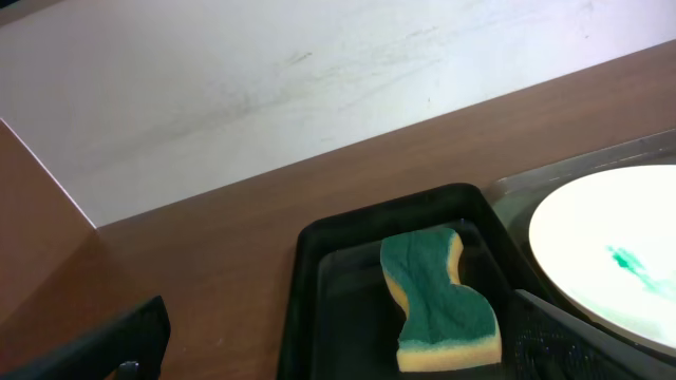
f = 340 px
**Question:** How far away does the point at (657, 336) sit from the point where this was shot? Roughly is fine. Write numbers in words.
**Answer:** Two hundred eight millimetres

**Question:** the depth at the point at (16, 159)? Roughly is fine. Write numbers in words.
**Answer:** Five hundred eighty-nine millimetres

**Question:** Which one's further back, the point at (466, 194) or the point at (99, 69)?
**Answer:** The point at (99, 69)

**Question:** How far off is the point at (458, 201) from whoever took this picture? Roughly is fine. Write numbers in words.
**Answer:** Three hundred thirty-five millimetres

**Question:** Estimate depth: the point at (47, 77). Roughly is fine. Write numbers in words.
**Answer:** Five hundred fifty-one millimetres

**Question:** What distance separates the point at (661, 116) from the camera? Roughly is fine. Write numbers in words.
**Answer:** Three hundred ninety-one millimetres

